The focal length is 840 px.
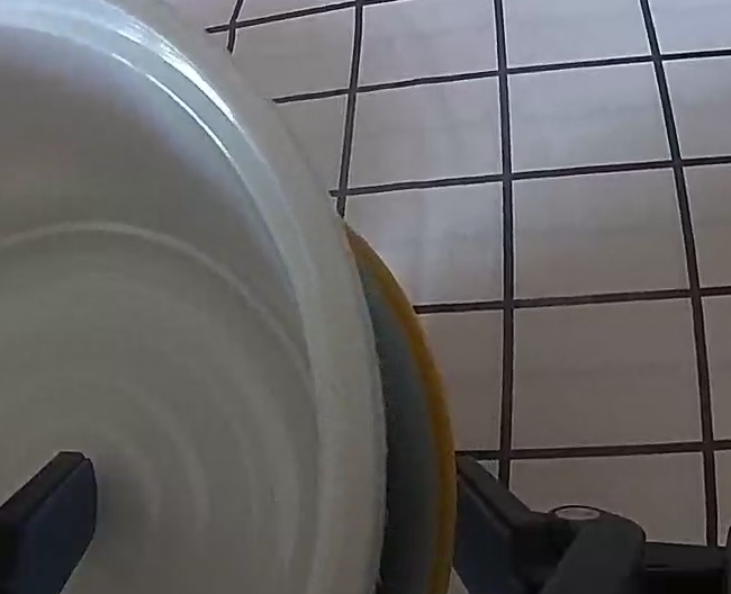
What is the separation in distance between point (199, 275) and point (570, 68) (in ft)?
0.513

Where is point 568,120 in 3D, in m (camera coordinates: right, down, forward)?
(0.059, -0.050, 0.233)

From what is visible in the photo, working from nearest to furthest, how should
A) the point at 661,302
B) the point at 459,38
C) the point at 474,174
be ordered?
the point at 661,302 < the point at 474,174 < the point at 459,38

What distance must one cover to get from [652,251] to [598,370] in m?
0.035

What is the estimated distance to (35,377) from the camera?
5.59 inches

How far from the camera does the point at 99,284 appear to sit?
0.138 m

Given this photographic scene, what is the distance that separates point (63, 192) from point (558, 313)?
0.409ft

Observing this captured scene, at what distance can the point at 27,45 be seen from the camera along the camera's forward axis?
10.6 cm

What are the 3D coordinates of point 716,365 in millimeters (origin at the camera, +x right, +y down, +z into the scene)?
(85, 16, 189)

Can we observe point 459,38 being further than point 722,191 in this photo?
Yes

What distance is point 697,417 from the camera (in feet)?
0.606

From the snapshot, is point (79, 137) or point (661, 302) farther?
point (661, 302)

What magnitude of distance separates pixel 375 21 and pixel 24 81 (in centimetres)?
18.0

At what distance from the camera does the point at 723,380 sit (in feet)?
0.613

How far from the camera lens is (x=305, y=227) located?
7.8 centimetres

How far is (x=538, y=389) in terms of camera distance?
199 mm

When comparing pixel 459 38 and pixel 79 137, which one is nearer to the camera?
pixel 79 137

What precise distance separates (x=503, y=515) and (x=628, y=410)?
0.105 metres

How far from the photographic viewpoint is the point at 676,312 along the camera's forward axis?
19.8 cm

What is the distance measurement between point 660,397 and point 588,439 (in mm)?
20

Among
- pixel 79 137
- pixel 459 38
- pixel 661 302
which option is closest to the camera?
pixel 79 137

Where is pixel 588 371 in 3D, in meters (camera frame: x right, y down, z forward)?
(0.054, 0.018, 0.198)

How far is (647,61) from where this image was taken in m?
0.236
